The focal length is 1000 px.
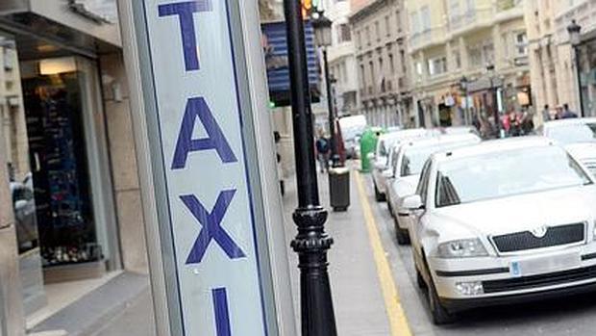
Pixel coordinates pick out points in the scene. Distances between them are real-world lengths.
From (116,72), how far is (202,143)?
10.6 meters

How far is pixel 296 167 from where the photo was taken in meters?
5.69

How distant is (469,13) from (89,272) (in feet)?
187

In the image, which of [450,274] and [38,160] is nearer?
[450,274]

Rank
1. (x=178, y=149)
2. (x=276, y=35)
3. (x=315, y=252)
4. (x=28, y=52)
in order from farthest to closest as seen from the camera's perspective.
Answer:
(x=276, y=35) → (x=28, y=52) → (x=315, y=252) → (x=178, y=149)

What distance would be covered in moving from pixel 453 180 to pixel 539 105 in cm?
4416

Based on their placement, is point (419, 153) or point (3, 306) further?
point (419, 153)

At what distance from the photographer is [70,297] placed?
1162 cm

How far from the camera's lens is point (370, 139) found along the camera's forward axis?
4094cm

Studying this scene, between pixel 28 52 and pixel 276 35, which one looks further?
pixel 276 35

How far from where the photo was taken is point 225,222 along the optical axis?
3.63m

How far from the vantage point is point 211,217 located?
11.9 feet

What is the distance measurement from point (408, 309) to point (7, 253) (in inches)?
152

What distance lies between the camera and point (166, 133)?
143 inches

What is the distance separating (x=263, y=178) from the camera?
3689 millimetres

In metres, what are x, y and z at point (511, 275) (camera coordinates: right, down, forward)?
(1.75, 0.88, 8.18)

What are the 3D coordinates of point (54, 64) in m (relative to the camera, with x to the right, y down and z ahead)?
(-3.19, -1.36, 13.09)

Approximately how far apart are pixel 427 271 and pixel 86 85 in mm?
6156

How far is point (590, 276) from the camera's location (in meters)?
8.31

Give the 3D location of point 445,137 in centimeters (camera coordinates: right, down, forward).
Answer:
(290, -61, 1967)

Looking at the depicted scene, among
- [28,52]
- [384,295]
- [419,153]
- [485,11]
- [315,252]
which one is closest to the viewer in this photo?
[315,252]

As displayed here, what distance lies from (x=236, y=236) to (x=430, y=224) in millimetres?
5568

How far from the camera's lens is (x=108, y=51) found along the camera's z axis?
1378 cm
